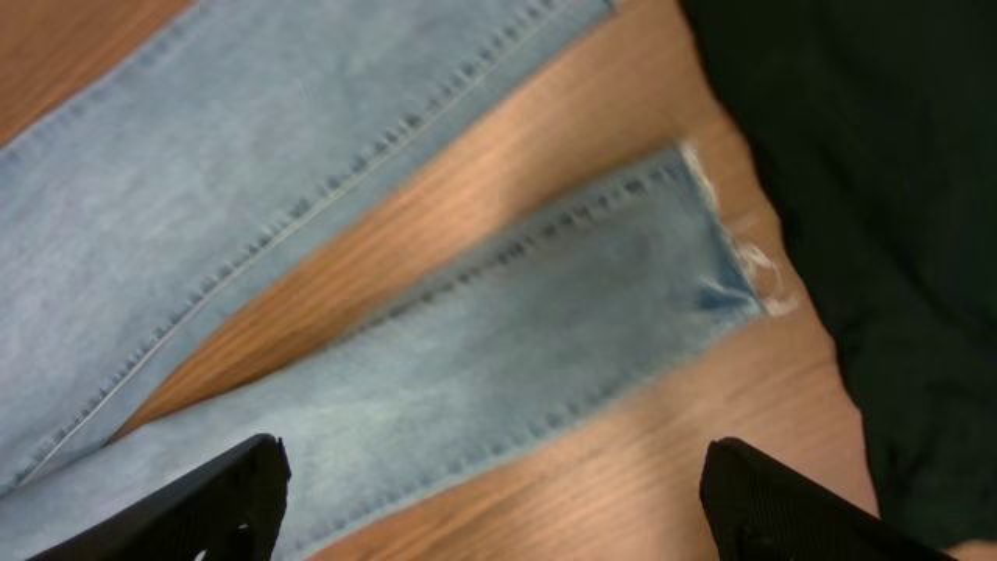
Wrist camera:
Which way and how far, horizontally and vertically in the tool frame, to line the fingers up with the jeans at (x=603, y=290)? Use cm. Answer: Right by 7.0cm, down by 7.4cm.
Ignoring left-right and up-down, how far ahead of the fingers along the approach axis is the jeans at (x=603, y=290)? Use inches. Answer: Around 8.9in.
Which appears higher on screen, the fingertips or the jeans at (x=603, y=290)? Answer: The jeans at (x=603, y=290).
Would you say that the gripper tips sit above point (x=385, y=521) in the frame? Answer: Yes.
